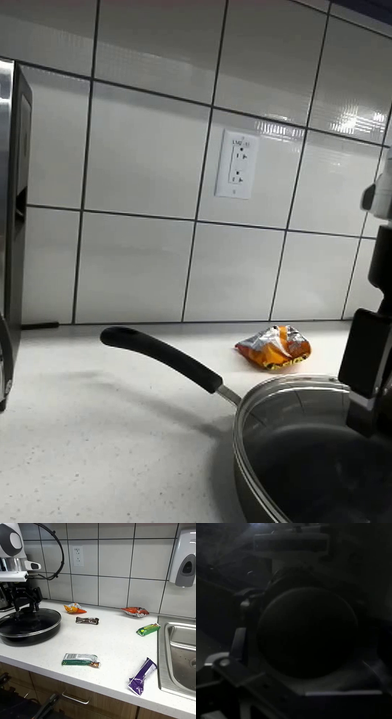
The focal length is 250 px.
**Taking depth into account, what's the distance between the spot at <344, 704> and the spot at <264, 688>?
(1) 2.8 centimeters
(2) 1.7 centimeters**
(1) 2.8 centimeters

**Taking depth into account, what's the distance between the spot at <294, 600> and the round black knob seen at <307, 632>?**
2.0 centimeters

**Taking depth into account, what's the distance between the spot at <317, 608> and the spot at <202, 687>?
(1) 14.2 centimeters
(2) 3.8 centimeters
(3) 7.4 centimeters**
(3) 7.4 centimeters

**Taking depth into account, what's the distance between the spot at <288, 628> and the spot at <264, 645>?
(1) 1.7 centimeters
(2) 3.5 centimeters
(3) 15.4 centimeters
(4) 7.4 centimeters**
(1) 1.7 centimeters

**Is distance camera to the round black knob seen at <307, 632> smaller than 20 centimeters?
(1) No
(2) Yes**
(2) Yes

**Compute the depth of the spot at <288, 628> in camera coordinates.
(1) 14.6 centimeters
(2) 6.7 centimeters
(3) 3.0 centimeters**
(1) 14.6 centimeters

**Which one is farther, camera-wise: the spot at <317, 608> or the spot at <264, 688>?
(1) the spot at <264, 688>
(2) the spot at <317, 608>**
(2) the spot at <317, 608>

